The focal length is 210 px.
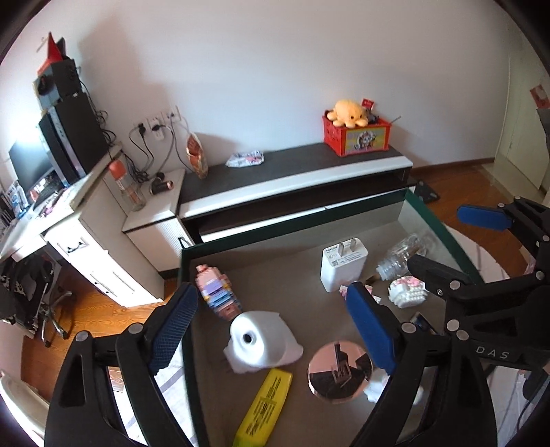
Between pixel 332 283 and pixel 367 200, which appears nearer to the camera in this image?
pixel 332 283

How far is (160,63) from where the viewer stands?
0.669 m

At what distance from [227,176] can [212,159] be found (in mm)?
199

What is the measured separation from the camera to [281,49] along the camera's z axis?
751 mm

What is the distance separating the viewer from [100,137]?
0.725 meters

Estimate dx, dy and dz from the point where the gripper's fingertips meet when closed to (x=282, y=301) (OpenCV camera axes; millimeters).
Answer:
(13, 43, 80)

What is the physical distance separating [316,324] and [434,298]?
0.140 metres

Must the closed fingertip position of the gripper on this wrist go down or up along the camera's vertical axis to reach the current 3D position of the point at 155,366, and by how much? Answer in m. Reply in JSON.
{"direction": "down", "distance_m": 0.018}

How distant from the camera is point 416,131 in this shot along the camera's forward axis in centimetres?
117.6

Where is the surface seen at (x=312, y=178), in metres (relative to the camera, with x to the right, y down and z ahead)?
(0.182, -0.205, 0.889)

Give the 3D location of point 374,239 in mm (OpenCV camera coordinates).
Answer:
(132, 16, 246)

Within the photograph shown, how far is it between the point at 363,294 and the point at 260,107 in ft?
3.511

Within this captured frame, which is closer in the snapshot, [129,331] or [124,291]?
[129,331]

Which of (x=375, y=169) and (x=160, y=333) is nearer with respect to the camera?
(x=160, y=333)

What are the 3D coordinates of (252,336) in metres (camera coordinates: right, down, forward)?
(-0.013, 0.079, 0.138)

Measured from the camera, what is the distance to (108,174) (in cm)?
74.0

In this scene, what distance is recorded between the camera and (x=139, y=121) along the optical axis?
836mm

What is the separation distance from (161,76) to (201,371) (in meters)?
1.110

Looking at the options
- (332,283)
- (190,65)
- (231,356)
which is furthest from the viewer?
(190,65)

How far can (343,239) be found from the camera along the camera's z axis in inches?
9.91

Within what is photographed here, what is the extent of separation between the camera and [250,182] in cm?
93.7

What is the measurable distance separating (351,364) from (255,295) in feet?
0.421

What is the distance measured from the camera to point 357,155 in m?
0.988

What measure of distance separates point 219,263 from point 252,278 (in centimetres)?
4.1

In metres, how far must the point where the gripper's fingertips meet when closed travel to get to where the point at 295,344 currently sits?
0.070

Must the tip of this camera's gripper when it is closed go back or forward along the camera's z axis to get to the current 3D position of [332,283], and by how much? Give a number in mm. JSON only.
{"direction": "forward", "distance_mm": 64}

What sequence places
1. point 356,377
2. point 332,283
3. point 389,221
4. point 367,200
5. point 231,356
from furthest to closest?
point 389,221
point 367,200
point 332,283
point 231,356
point 356,377
